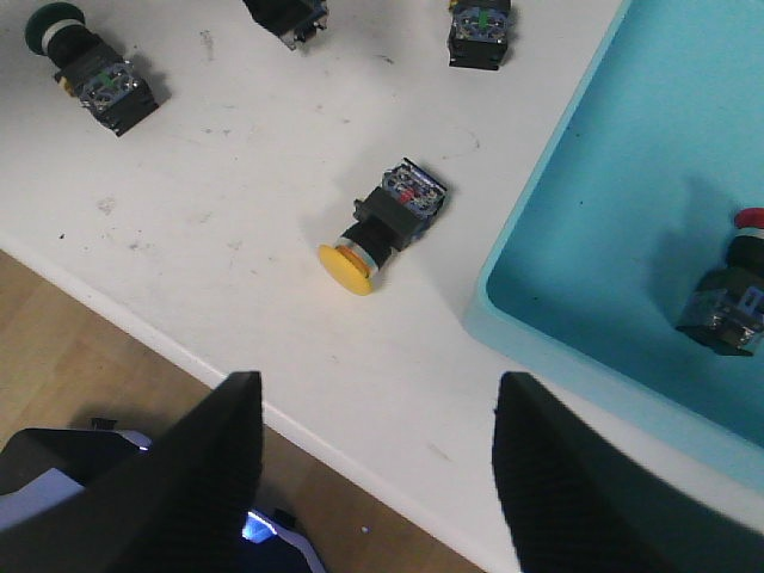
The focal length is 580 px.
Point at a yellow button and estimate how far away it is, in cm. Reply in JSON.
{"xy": [349, 273], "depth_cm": 32.9}
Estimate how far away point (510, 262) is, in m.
0.35
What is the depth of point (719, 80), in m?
0.39
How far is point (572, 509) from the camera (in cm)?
8.0
